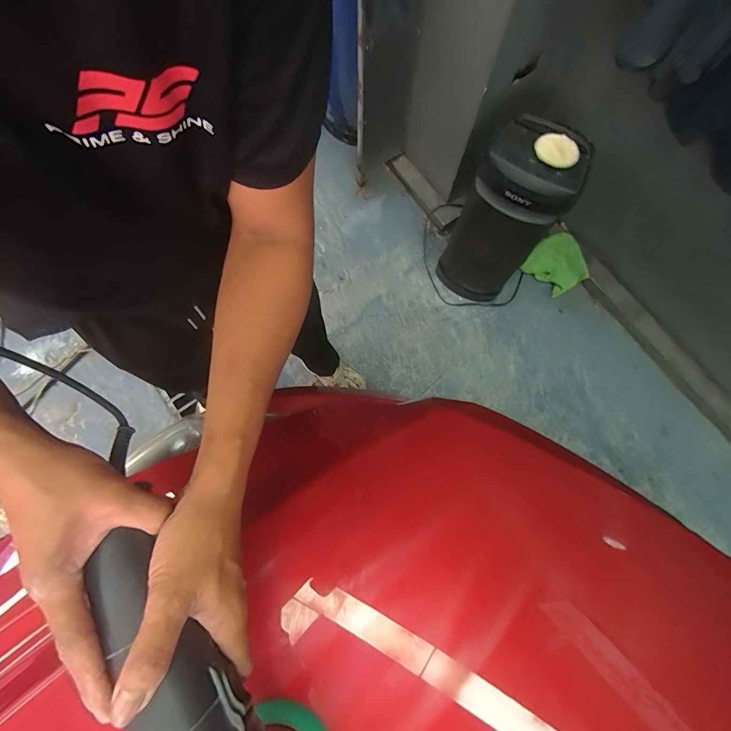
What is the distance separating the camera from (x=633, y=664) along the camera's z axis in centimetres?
73.9

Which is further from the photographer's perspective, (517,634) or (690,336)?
(690,336)

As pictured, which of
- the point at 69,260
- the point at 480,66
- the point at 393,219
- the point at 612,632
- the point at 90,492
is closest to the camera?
the point at 90,492

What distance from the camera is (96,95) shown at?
0.195 metres

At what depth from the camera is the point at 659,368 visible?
4.824 feet

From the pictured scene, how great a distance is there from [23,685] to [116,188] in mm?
1762

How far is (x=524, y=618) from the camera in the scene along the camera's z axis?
0.797 meters

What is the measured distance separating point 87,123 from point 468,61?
4.210 feet

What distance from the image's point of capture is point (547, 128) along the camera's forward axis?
1066mm

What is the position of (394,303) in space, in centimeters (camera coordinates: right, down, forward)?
(12.5, -27.0, 161.6)

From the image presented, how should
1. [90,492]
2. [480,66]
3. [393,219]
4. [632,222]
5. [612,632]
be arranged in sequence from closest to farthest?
[90,492], [612,632], [480,66], [632,222], [393,219]

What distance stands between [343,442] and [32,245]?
57.8cm

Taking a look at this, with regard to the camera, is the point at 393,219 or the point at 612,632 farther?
the point at 393,219

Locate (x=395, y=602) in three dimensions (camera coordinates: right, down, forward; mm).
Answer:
(72, 565, 885)

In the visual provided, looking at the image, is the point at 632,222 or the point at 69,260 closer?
the point at 69,260

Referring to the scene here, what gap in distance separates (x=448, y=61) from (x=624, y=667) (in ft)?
5.391

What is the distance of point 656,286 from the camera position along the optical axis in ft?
4.537

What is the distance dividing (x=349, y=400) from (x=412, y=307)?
3.013 feet

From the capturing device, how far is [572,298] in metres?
1.586

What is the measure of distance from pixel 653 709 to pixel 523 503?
1.571 feet

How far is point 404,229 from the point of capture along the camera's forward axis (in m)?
1.689

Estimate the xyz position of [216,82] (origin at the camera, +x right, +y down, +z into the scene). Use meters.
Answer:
(-0.085, -0.161, 0.211)

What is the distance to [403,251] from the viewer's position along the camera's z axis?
1672mm
